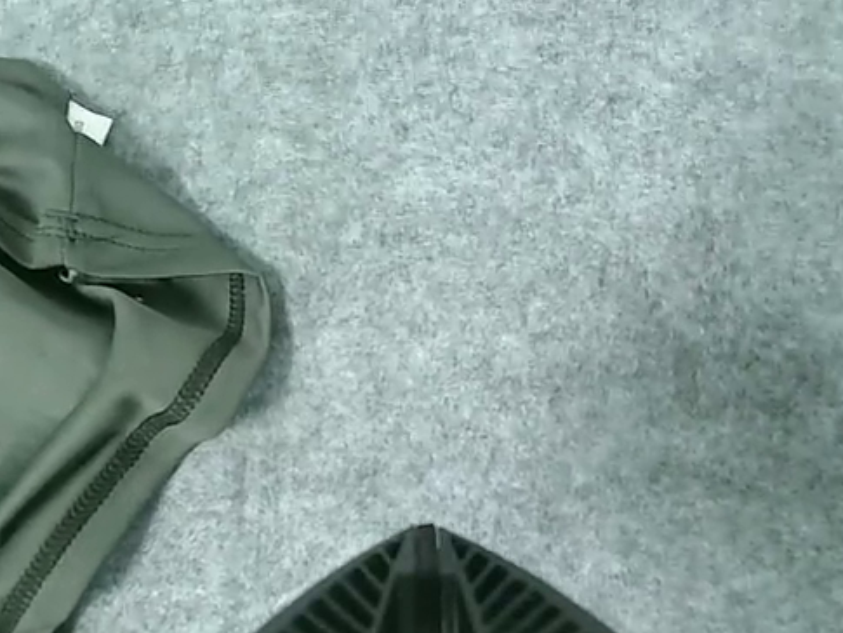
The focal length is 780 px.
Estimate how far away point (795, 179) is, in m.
0.250
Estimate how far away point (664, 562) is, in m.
0.241
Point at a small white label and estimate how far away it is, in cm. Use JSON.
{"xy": [91, 124], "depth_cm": 27.6}
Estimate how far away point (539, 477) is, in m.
0.248
